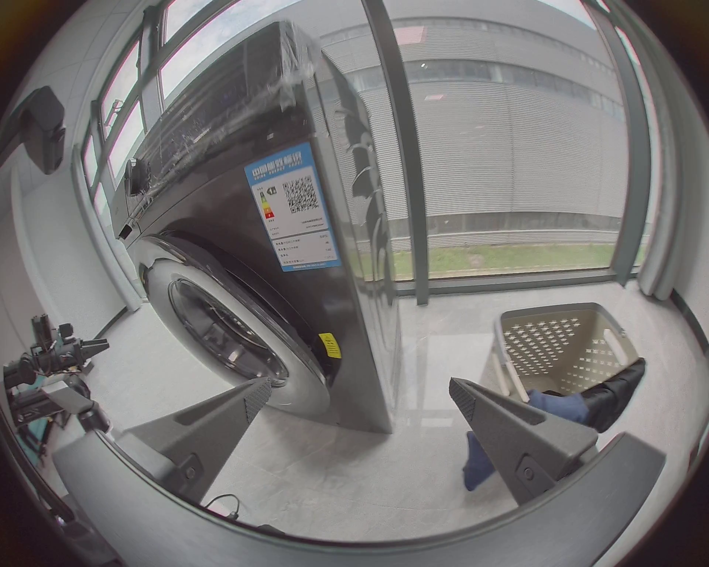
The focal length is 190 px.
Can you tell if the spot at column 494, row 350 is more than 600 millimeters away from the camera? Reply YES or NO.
NO
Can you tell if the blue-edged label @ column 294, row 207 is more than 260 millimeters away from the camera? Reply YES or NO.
NO
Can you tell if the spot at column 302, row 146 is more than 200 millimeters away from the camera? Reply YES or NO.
NO
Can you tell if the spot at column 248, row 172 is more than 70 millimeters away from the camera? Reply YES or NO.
YES
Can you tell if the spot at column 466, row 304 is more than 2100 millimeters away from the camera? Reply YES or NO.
NO
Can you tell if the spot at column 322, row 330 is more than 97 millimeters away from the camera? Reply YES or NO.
YES
